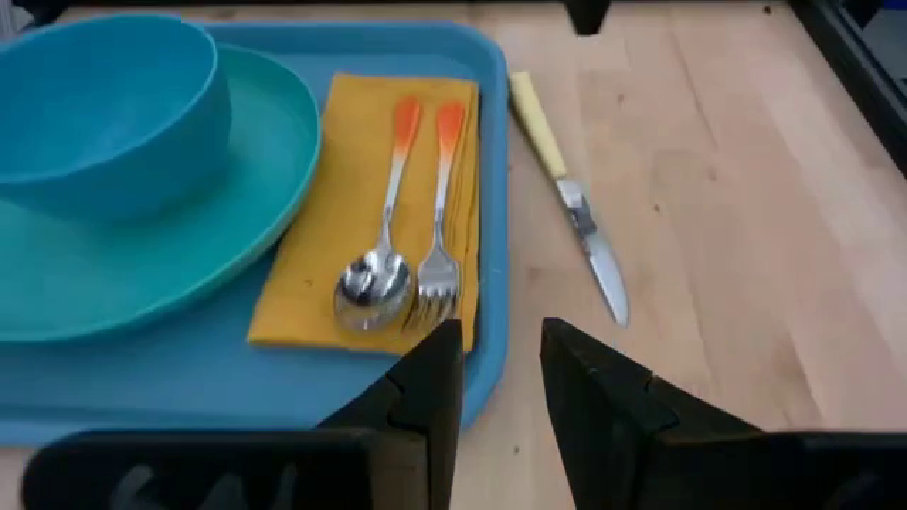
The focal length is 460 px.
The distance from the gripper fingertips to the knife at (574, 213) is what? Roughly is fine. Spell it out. twenty centimetres
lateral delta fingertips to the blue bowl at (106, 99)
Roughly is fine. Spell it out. left: twenty-five centimetres
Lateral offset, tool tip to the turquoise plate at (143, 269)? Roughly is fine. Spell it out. left: twenty centimetres
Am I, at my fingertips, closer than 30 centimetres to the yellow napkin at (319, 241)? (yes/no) yes
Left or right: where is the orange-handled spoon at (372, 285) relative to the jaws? left
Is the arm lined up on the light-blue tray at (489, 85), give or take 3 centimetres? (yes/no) no
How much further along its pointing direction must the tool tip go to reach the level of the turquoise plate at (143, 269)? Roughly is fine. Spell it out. sixteen centimetres
